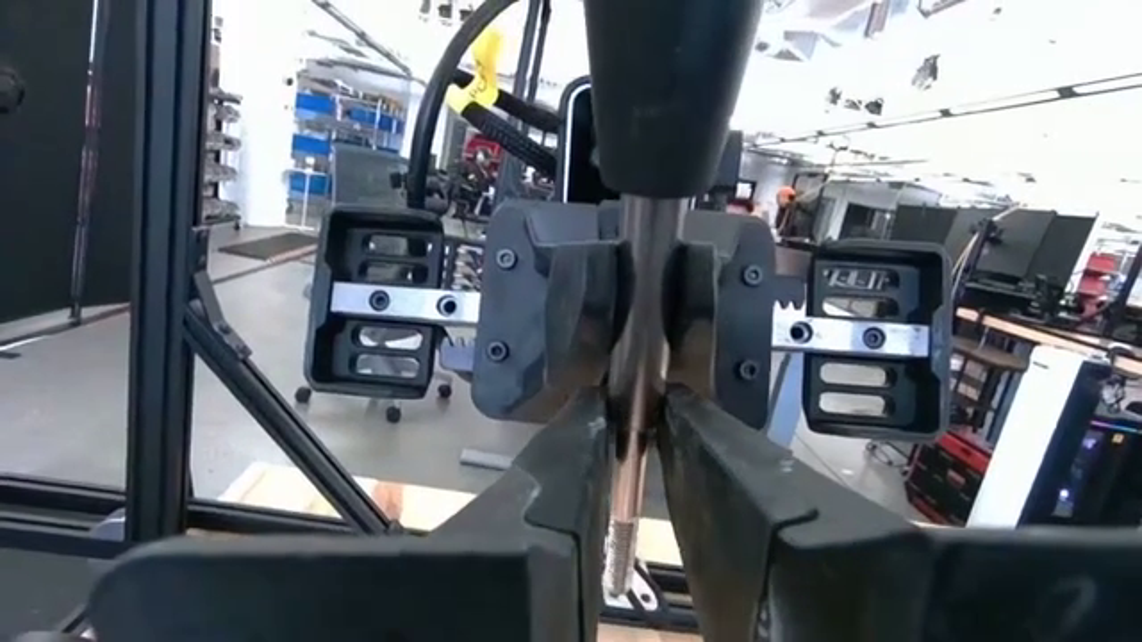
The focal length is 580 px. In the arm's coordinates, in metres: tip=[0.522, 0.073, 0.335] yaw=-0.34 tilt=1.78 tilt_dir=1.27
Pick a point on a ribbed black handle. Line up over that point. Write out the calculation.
Ribbed black handle: at (671, 45)
Spot straight below the gripper: (623, 417)
Offset right in the picture ~ -0.009 m (measured parallel to the ground, though from here the point appears right of the landing spot)
Offset up in the picture ~ -0.032 m (measured parallel to the ground, though from here the point appears above the landing spot)
Picture right, in the arm's axes = (cos(yaw), sin(yaw)) = (cos(-0.34), sin(-0.34)) = (0.943, -0.333)
Picture up, in the arm's axes = (-sin(yaw), cos(yaw)) = (0.333, 0.943)
Move = offset right * picture right + offset up * picture up = -0.009 * (0.943, -0.333) + (-0.032) * (0.333, 0.943) = (-0.019, -0.027) m
Target = tip + move = (0.522, 0.073) + (-0.019, -0.027) = (0.503, 0.046) m
Distance to move = sqrt((-0.019)**2 + (-0.027)**2) = 0.033 m
Lined up already (within 0.02 m)? 0.033 >= 0.02, so no
